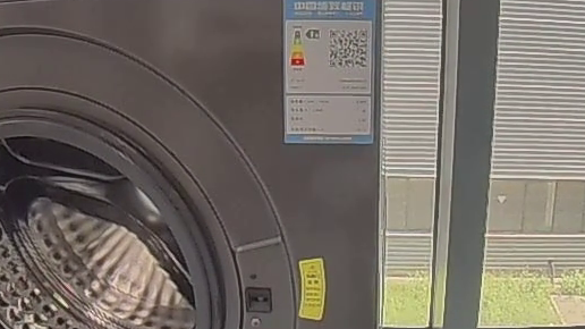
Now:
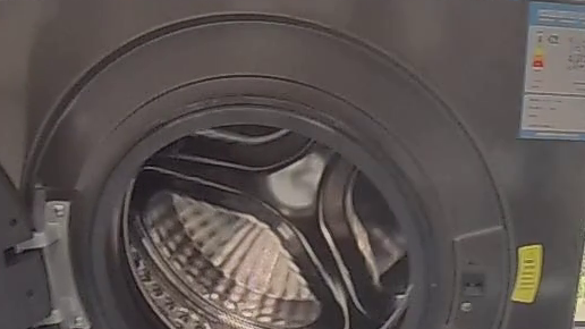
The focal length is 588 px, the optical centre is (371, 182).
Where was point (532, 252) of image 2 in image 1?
[314, 265]
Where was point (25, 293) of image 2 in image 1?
out of view
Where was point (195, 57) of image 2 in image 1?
out of view
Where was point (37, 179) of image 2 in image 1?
out of view
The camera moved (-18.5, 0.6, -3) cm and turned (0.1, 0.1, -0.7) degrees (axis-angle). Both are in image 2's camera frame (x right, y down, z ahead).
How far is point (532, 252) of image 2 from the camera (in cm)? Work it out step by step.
Same point in image 1: (314, 265)
Lens distortion: small
Corrected for the turn = (314, 265) rotated by (-0.1, -0.1, 0.7) degrees = (312, 265)
Shift in x = 312 − 532 = -220 px
Pixels from centre = 312 − 371 = -59 px
Depth = (focal length × move right − pixels from centre × move ahead) / shift = (588 × (-18.5) − (-59) × (-3)) / (-220) = (-10878 − 177) / (-220) = -11055 / (-220) = 50.2 cm
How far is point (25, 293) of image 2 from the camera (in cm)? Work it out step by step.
Same point in image 1: out of view, so can't triangulate
Depth by eye ≈ 46.0 cm
